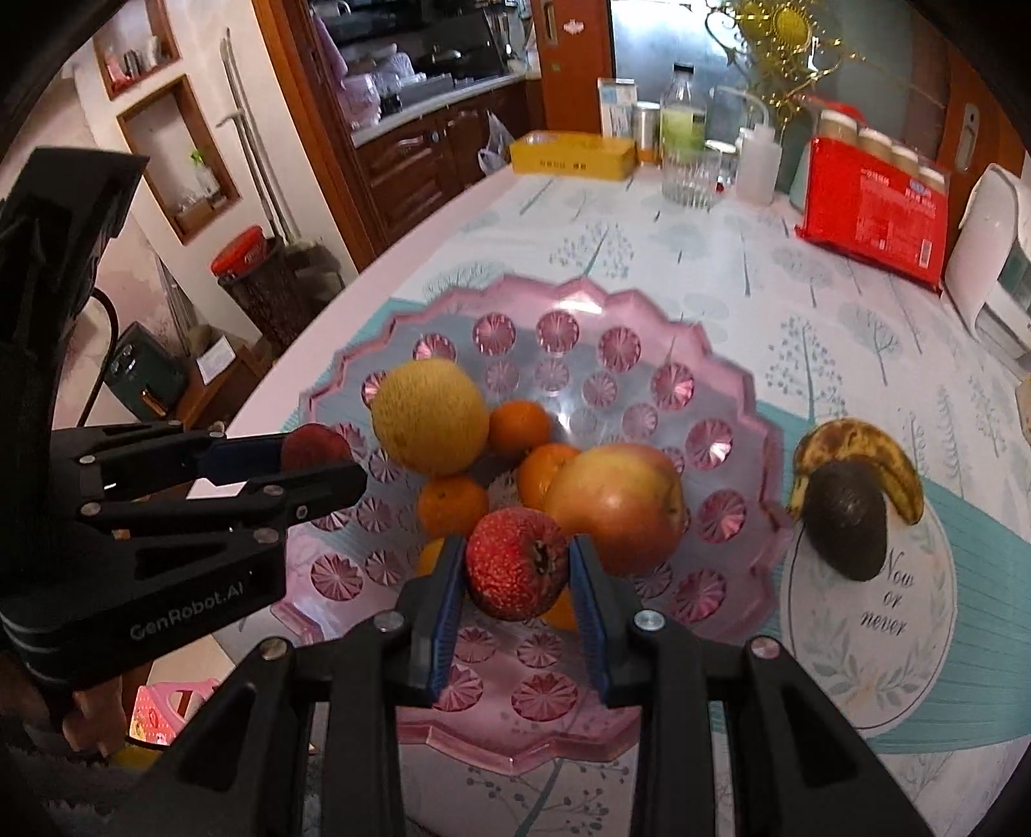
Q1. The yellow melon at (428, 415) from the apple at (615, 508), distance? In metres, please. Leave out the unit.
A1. 0.097

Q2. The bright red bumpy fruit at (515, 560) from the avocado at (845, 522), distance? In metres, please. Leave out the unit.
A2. 0.198

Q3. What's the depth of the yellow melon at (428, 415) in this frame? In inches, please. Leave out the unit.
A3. 7.3

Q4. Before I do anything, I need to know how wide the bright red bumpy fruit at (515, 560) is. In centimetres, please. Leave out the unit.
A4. 3.0

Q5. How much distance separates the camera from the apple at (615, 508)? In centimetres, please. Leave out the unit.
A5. 15.7

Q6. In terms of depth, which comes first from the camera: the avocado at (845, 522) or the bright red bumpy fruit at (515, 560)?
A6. bright red bumpy fruit

